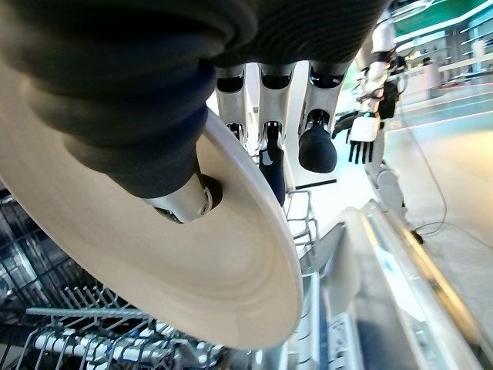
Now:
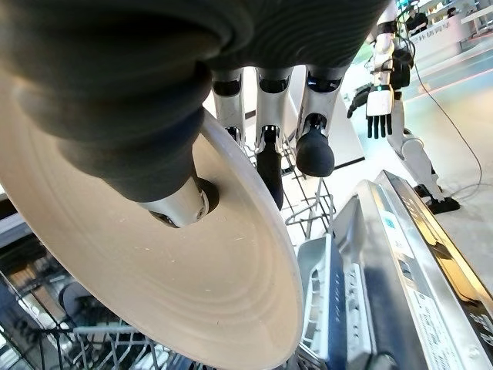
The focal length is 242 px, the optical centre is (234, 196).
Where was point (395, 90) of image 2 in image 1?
[380, 119]
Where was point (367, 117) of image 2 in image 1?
[351, 141]
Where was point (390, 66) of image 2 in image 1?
[379, 95]
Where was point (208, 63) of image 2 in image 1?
on the gripper
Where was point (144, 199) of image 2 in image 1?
on the gripper
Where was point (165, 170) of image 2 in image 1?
on the gripper
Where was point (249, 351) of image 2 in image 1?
out of view
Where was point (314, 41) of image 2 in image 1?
on the gripper
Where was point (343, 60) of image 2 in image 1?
on the gripper
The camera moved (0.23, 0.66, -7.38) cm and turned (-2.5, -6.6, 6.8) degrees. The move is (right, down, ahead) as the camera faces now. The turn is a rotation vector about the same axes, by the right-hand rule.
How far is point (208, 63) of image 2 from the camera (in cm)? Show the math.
Same point in image 1: it moves with the camera, so can't triangulate
Estimated depth ≈ 6.8 cm
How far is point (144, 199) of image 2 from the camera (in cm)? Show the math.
Same point in image 1: it moves with the camera, so can't triangulate
Estimated depth ≈ 7.9 cm
